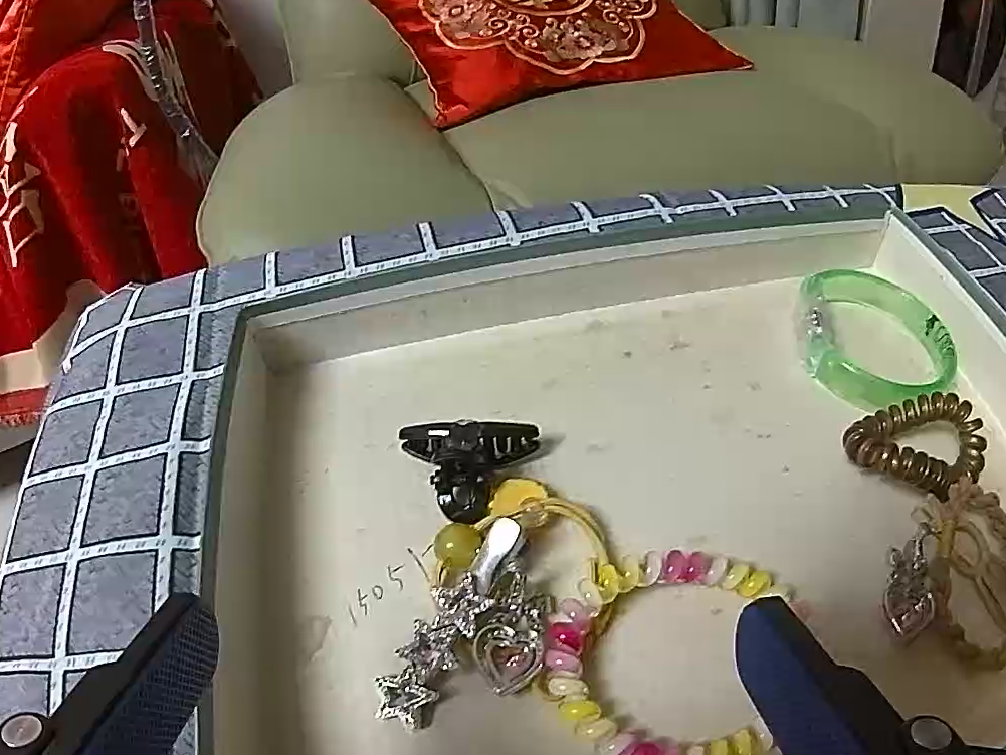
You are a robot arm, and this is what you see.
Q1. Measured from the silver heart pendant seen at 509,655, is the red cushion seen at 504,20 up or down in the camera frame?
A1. up

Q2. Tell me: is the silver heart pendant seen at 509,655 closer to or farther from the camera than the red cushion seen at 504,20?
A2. closer

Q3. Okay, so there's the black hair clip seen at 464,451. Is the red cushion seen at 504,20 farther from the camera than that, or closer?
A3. farther

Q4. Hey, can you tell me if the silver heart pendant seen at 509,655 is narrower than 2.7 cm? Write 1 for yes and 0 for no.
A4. 1

